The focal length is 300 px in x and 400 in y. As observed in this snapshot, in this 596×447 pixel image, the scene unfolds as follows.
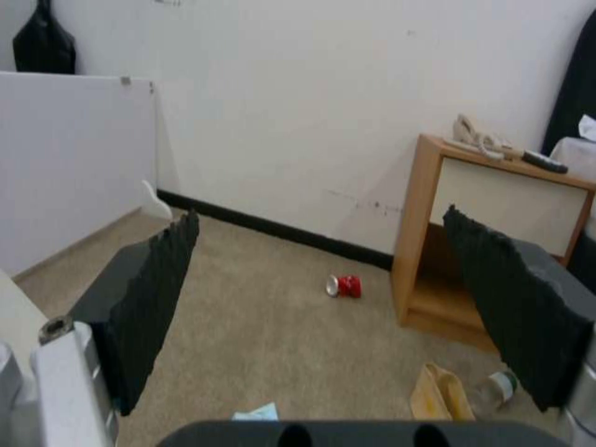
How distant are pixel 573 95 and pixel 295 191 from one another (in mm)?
954

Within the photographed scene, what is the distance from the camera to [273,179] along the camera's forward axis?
4.162ft

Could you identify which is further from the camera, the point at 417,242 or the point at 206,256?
the point at 206,256

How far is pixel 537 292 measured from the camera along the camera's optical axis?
8.0 cm

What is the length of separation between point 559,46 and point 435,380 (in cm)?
90.6

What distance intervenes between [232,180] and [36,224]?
65.9 cm

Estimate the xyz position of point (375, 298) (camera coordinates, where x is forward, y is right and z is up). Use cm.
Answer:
(107.7, 27.6, -20.2)

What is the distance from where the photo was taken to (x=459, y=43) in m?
1.021

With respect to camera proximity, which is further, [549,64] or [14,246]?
[549,64]

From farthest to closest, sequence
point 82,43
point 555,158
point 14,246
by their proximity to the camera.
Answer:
point 82,43 > point 555,158 > point 14,246

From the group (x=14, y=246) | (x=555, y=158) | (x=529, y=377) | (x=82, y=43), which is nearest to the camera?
(x=529, y=377)

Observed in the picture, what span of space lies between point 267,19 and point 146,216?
2.522 feet

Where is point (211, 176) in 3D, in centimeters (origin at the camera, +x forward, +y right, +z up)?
(131.9, -38.1, 15.3)

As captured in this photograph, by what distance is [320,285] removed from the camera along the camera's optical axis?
3.564 ft

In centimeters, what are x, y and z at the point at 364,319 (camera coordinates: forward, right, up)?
(97.1, 21.1, -23.4)

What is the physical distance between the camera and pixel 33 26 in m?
1.277

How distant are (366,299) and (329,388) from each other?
1.243 ft

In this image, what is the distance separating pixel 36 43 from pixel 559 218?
1.966 m

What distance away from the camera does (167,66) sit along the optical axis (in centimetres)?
124.5

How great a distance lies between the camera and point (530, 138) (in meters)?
1.044

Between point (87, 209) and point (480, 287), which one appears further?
point (87, 209)

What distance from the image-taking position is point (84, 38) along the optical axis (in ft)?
4.220

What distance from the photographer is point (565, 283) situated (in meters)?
0.079
